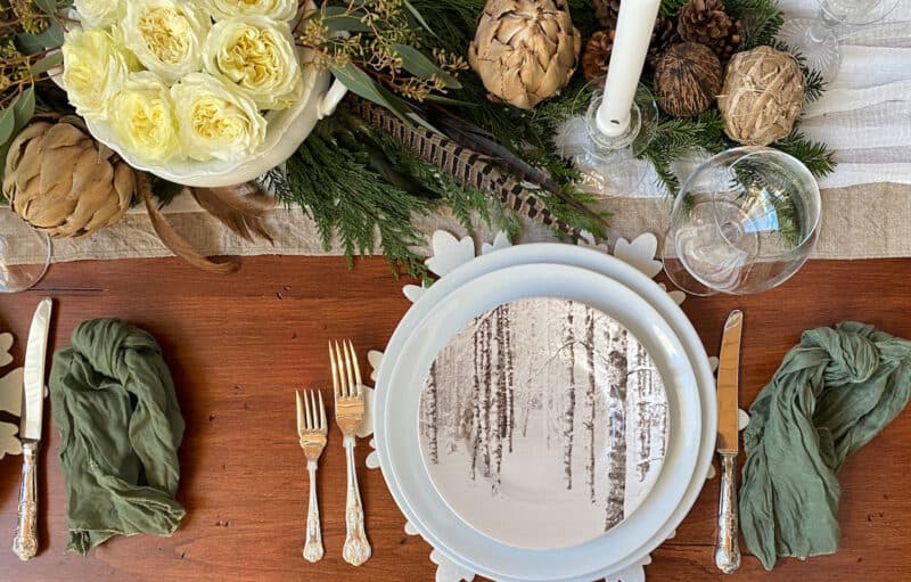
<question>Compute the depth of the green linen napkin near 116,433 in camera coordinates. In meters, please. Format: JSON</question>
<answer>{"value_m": 0.982}</answer>
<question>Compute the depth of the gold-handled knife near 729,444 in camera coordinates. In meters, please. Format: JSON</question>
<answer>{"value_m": 0.975}</answer>
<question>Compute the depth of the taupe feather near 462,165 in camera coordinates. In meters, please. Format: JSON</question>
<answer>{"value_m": 0.942}</answer>
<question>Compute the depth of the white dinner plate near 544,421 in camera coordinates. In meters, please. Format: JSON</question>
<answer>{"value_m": 0.954}</answer>
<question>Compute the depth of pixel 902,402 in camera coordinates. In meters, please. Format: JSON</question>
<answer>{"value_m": 0.964}</answer>
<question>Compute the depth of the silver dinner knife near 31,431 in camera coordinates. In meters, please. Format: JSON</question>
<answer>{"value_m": 1.004}</answer>
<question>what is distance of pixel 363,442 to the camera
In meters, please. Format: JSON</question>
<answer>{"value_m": 1.004}</answer>
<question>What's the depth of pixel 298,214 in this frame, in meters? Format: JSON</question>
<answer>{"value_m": 1.018}</answer>
